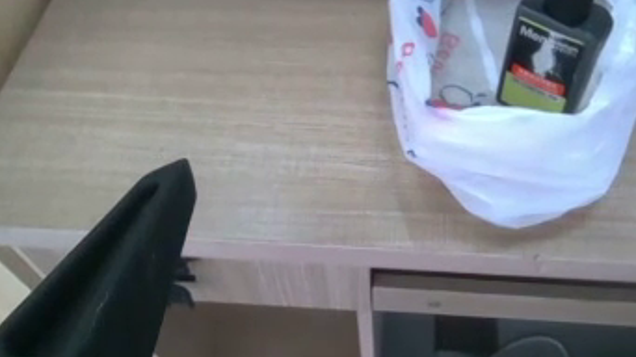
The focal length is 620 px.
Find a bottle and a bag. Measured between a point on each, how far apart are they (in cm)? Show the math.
Bottle: at (564, 23), depth: about 41.7 cm
Bag: at (527, 162), depth: about 39.7 cm
Difference in the image plane: about 10.1 cm
Depth difference = 41.7 - 39.7 = 2.0 cm
Straight-line distance = sqrt(difference in the image plane^2 + depth difference^2) = sqrt(10.1^2 + 2.0^2) = 10.3 cm
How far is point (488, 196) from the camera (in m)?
0.408
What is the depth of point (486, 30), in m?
0.551
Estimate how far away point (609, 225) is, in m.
0.444
